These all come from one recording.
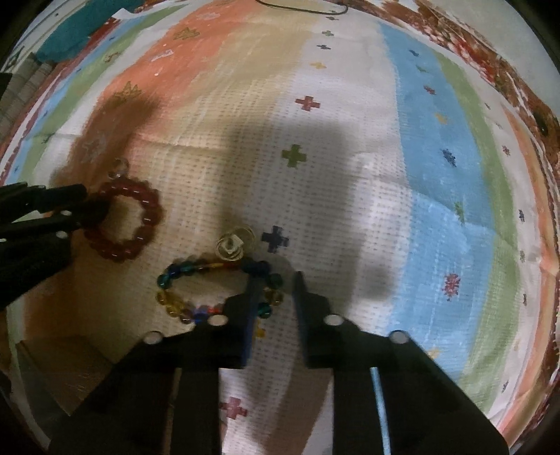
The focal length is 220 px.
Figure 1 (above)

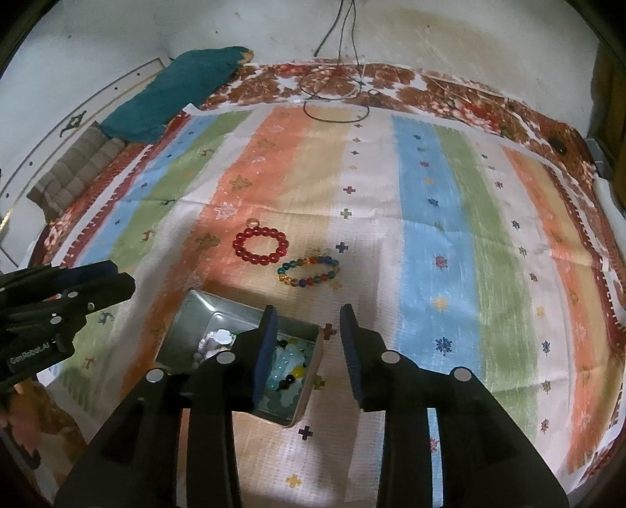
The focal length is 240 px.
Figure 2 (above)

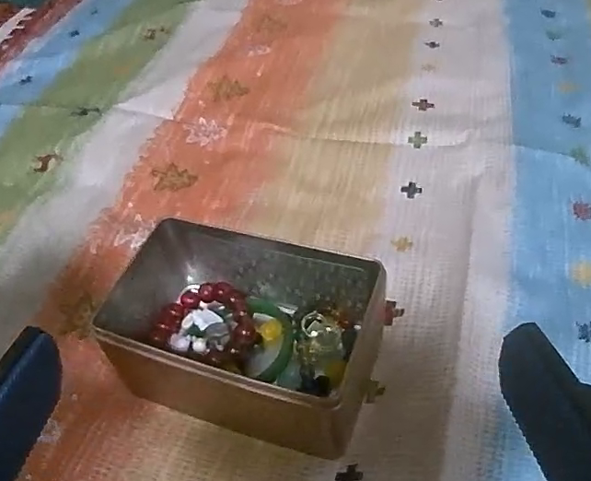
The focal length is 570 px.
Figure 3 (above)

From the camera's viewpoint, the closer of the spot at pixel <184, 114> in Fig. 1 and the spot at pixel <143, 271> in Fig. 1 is the spot at pixel <143, 271> in Fig. 1.
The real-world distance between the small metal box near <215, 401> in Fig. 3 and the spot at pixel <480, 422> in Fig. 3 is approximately 14.5 centimetres.
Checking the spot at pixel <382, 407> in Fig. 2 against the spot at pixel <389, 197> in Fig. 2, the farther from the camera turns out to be the spot at pixel <389, 197> in Fig. 2.
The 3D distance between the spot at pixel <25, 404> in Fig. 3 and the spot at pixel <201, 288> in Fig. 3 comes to 27.7 centimetres.
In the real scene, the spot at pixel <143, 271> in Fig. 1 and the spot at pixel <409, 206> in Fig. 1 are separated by 18.1 centimetres, point to point.
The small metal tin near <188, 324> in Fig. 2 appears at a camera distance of 21.8 centimetres.
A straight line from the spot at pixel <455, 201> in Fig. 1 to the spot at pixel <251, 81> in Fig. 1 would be 20.2 centimetres long.
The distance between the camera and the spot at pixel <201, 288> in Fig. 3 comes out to 37.1 centimetres.
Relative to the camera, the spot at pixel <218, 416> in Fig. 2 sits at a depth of 5.0 centimetres.
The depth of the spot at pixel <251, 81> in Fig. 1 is 15.5 centimetres.
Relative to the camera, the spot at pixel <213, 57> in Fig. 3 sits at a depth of 58.1 centimetres.
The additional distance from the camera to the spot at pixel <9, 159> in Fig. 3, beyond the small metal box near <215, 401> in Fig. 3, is 21.0 centimetres.
